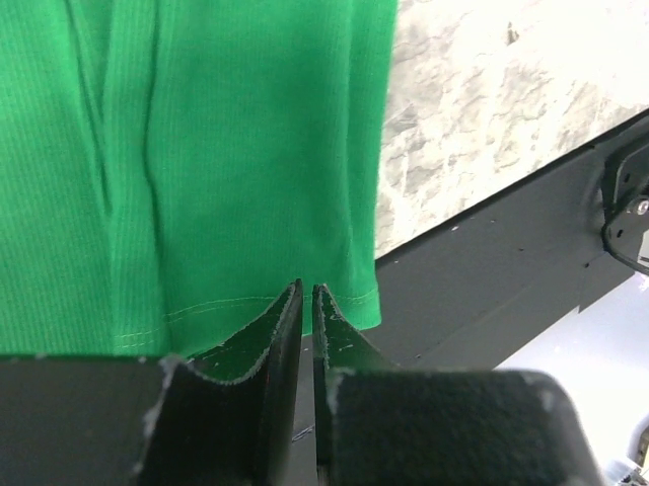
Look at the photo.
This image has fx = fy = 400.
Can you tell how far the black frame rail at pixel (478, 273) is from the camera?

The distance between the lens and the black frame rail at pixel (478, 273) is 8.6 inches.

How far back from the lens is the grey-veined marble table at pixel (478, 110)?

From where the picture was taken, the grey-veined marble table at pixel (478, 110) is about 7.1 inches away.

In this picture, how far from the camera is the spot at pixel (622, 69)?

The distance from the camera to the spot at pixel (622, 69) is 8.6 inches.

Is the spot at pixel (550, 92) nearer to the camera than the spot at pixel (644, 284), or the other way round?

Of the spot at pixel (644, 284) and the spot at pixel (550, 92), the camera is closer to the spot at pixel (550, 92).

